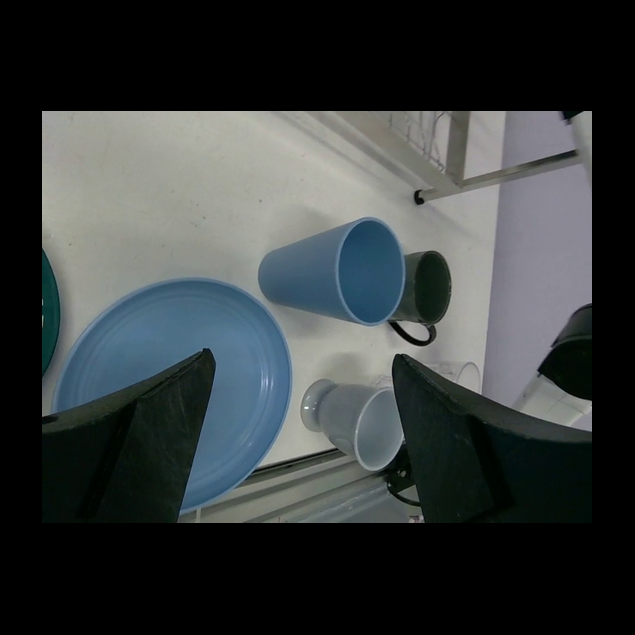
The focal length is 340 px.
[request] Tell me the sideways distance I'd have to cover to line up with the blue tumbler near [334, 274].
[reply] right by 0.018m
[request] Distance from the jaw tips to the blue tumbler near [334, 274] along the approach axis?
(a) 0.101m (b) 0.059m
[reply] (a)
